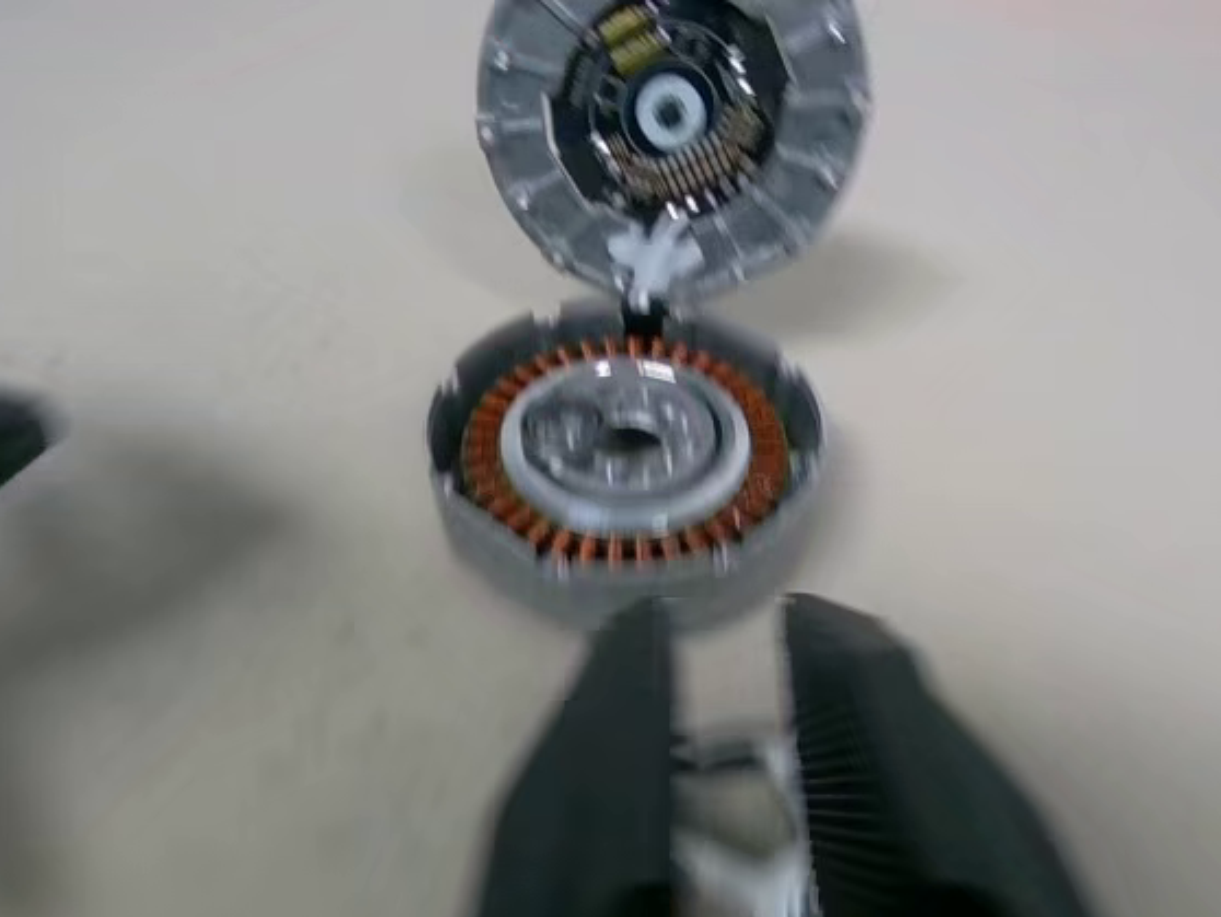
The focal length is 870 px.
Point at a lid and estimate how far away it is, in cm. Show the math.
Pixel: (670, 141)
Endpoints: (489, 156), (854, 156)
Apparent span = 854 - 489 = 365 px
Physical span ≈ 8.9 cm
Distance from the camera = focal length × physical span / apparent span = 870 × 8.9 / 365 = 21.2 cm
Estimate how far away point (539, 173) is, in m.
0.216
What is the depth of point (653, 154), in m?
0.215
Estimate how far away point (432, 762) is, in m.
0.176
